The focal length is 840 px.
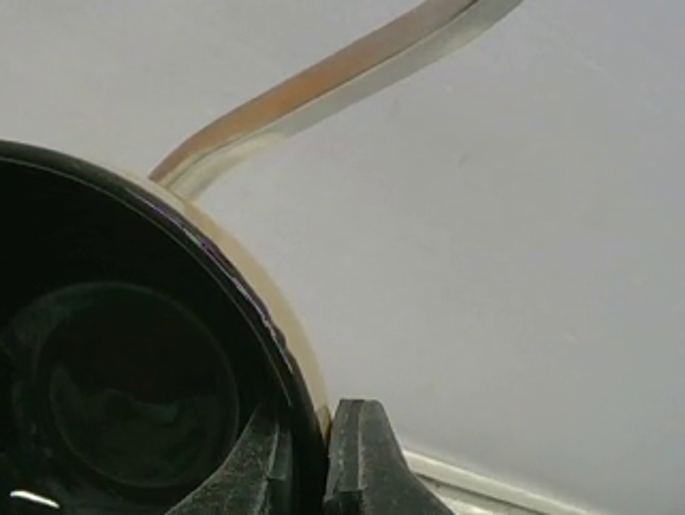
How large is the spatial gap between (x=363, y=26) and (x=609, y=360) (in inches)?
10.63

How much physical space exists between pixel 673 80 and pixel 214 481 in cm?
38.4

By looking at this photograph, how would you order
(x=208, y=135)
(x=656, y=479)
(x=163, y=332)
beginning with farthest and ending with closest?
(x=656, y=479) → (x=208, y=135) → (x=163, y=332)

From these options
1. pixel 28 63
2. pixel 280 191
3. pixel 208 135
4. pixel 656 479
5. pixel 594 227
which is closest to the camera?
pixel 208 135

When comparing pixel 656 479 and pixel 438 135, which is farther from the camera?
pixel 656 479

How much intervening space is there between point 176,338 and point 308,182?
8.91 inches

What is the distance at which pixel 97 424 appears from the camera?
18.5 cm

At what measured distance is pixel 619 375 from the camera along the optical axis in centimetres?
52.5

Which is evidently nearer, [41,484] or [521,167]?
[41,484]

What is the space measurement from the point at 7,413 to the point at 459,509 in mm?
345

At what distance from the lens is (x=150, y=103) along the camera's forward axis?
36.2cm

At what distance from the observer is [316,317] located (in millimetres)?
441

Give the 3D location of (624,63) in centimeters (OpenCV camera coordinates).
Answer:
(13.6, -9.3, 40.7)

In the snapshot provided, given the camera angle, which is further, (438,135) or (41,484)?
(438,135)

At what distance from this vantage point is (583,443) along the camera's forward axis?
551 millimetres

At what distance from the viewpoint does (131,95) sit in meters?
0.358

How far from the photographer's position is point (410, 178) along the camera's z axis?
412 mm

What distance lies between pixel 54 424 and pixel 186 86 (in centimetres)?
20.7

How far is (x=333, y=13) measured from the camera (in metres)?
0.361

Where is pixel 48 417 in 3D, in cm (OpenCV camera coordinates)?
(-6.5, 3.6, 18.5)

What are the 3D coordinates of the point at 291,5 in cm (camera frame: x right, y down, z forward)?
(-2.1, -10.4, 35.5)

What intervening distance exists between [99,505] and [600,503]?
0.487 metres

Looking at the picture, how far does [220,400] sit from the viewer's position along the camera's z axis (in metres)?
0.180
